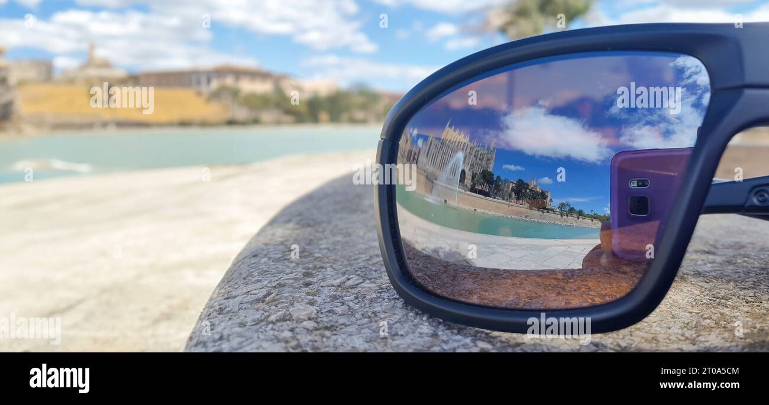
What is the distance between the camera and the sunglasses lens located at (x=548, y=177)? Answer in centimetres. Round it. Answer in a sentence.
Measured from the camera, the sunglasses lens located at (x=548, y=177) is 9 centimetres away.
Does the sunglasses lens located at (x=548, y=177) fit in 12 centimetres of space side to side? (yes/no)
Yes.
